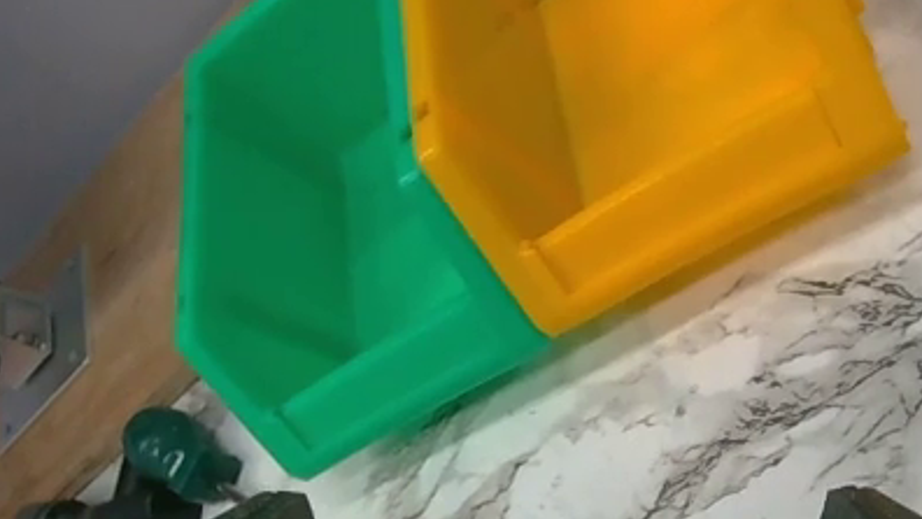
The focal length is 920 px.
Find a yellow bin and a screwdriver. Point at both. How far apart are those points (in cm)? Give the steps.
Yellow bin: at (643, 73), depth ≈ 33.0 cm
Screwdriver: at (171, 448), depth ≈ 40.3 cm
Gap in the image plane ≈ 24.9 cm
Depth gap = 40.3 − 33.0 = 7.3 cm
Straight-line distance = √(gap in the image plane² + depth gap²) = √(24.9² + 7.3²) = 25.9 cm
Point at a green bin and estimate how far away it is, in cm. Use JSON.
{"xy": [343, 308], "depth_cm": 38.5}
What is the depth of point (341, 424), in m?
0.322
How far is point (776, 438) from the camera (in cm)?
26.3
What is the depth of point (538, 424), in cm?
31.7
